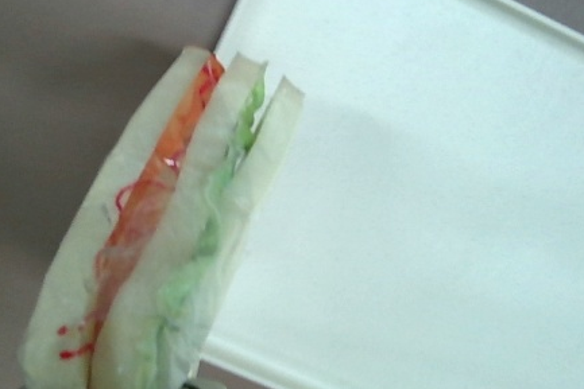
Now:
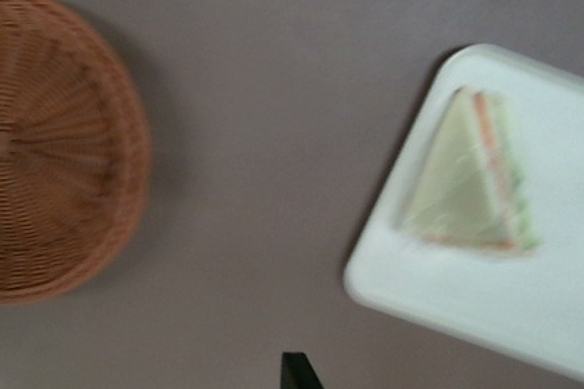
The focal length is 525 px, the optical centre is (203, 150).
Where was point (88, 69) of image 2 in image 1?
out of view
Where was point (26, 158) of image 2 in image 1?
out of view
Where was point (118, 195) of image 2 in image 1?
out of view
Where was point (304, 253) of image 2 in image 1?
[55, 245]
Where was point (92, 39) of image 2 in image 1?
out of view
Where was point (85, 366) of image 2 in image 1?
out of view
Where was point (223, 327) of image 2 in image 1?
out of view
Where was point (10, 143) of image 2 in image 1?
out of view
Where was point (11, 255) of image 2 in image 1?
out of view
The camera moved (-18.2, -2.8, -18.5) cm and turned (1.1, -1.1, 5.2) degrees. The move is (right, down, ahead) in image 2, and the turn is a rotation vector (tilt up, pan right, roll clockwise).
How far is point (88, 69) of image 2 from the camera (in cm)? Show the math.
In image 1: out of view, so can't triangulate
Depth ≈ 46.4 cm
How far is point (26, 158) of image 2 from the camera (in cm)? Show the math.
In image 1: out of view, so can't triangulate
Depth ≈ 49.4 cm
